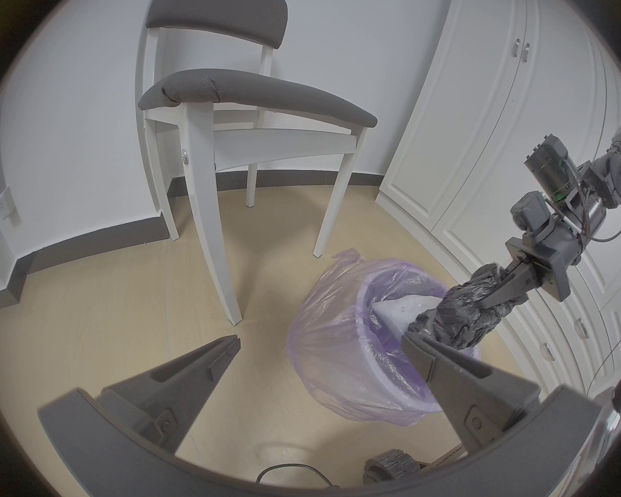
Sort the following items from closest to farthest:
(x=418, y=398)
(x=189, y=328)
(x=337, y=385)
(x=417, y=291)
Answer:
(x=418, y=398), (x=337, y=385), (x=417, y=291), (x=189, y=328)

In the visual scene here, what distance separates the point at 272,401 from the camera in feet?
0.920

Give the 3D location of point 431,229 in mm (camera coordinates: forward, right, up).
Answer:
(741, 583, 94)

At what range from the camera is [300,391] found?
306mm

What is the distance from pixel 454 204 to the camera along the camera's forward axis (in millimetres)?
621

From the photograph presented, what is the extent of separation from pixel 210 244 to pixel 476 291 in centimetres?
31.4

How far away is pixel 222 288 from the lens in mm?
269

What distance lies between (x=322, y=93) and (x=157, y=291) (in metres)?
0.555

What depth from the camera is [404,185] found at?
2.699 feet

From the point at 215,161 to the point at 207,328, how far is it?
36.9cm

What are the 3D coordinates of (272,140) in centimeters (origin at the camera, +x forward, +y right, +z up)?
(18.4, -4.4, 12.5)

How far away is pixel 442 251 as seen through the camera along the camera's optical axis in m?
0.717

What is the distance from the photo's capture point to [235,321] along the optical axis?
14.38 inches

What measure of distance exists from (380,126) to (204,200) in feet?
3.708

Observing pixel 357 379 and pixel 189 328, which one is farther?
pixel 189 328

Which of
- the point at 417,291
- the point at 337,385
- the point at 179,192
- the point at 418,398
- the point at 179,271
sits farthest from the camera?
the point at 179,192

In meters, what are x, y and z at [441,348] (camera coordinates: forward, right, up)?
(0.059, 0.057, -0.044)

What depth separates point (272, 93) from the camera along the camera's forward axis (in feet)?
0.390

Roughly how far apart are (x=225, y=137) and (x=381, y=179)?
1325 mm

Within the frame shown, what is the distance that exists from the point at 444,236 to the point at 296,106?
0.836 m

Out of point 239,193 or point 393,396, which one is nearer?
point 393,396

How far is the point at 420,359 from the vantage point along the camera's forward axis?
0.064 meters
